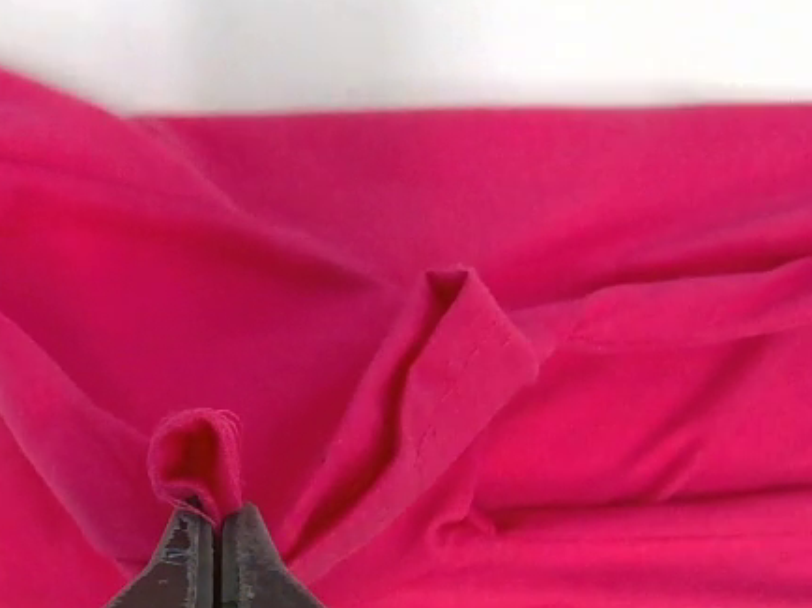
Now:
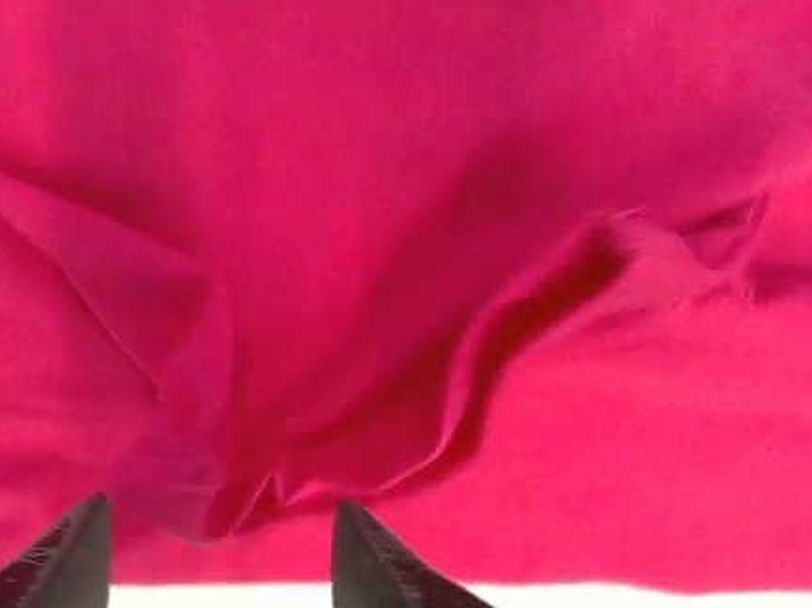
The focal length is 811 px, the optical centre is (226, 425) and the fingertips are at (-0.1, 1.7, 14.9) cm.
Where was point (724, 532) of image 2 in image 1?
out of view
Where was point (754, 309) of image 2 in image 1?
[499, 539]
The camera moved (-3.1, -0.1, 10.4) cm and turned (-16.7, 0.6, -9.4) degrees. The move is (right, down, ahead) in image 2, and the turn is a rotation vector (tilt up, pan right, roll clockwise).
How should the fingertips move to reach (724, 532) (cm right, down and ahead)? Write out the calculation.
Match in image 1: out of view, so can't triangulate
Estimated depth ~ 22.6 cm
Right of the camera = (x - centre x) * depth / focal length = (724 - 226) * 22.6 / 811 = 13.9 cm
Down from the camera = (y - centre y) * depth / focal length = (532 - 425) * 22.6 / 811 = 3.0 cm
From the fingertips = (right, down, depth) - fingertips = (13.9, 3.0, 22.6) - (-0.1, 1.7, 14.9) = (14.0, 1.3, 7.7) cm
Between the fingers? no
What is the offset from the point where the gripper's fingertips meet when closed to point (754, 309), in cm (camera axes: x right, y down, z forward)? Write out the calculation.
Match in image 1: (499, 539)
Lens distortion: small
Corrected for the turn = (499, 539) rotated by (16.7, -0.6, 9.4) degrees = (485, 344)
Disparity in x = 485 - 754 = -269 px
Pixels from centre = 485 - 226 = 259 px
Depth = (focal length * move right - pixels from centre * move ahead) / disparity = (811 * (-3.1) - 259 * 10.4) / (-269) = (-2514.1 - 2693.6) / (-269) = -5207.7 / (-269) = 19.4 cm
Right of the camera ~ 12.9 cm
Down from the camera ~ -2.8 cm
From the fingertips = (right, down, depth) - fingertips = (12.9, -2.8, 19.4) - (-0.1, 1.7, 14.9) = (13.0, -4.5, 4.5) cm
Between the fingers? no
